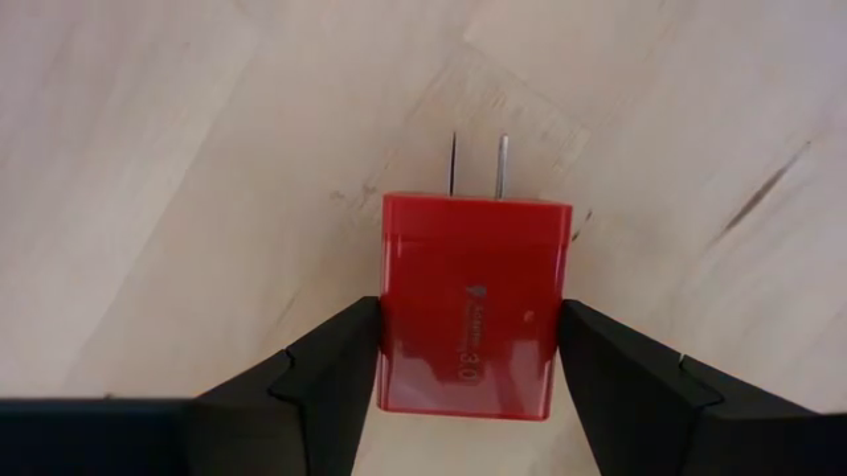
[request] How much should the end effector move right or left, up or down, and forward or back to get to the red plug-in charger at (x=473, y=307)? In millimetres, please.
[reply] Right by 1 millimeter, up by 6 millimeters, back by 6 millimeters.
